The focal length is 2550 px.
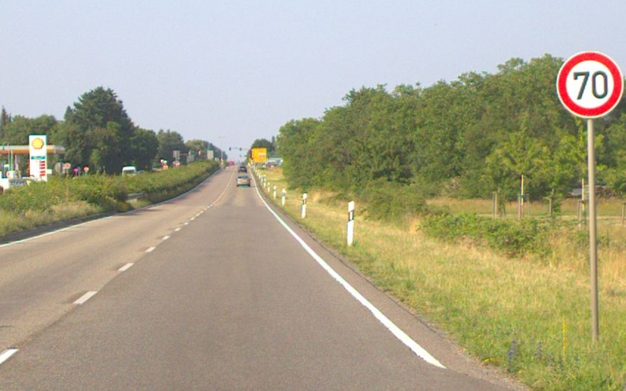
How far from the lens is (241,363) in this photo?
21.4 meters

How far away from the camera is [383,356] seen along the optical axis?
22541 millimetres

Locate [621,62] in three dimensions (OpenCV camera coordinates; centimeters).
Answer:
(276, -118, 2288)

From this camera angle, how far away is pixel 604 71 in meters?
22.9

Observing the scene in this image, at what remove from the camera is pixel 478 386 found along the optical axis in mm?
19095

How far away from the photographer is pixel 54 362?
21.4m

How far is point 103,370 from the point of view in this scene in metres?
20.7

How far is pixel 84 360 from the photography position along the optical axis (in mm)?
21503

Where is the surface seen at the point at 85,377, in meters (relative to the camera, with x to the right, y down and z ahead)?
(-1.77, 1.42, 19.91)

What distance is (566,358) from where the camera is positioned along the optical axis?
20273 mm

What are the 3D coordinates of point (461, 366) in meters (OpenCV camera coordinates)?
(1.24, 1.41, 21.23)

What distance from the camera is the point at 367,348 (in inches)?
917
